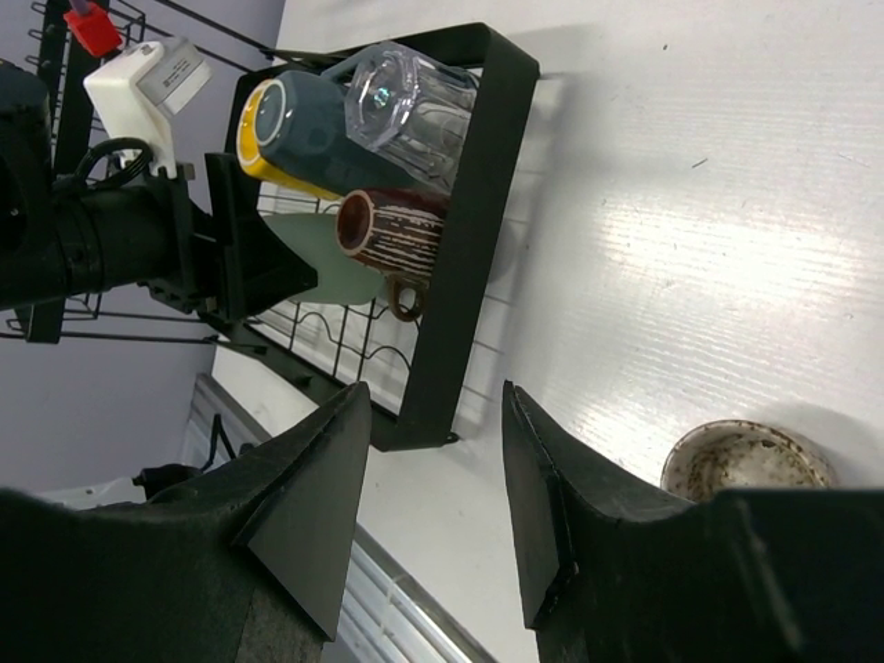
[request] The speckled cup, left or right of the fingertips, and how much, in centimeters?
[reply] 14.3 cm to the right.
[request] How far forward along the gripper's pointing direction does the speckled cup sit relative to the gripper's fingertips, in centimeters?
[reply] 4.6 cm.
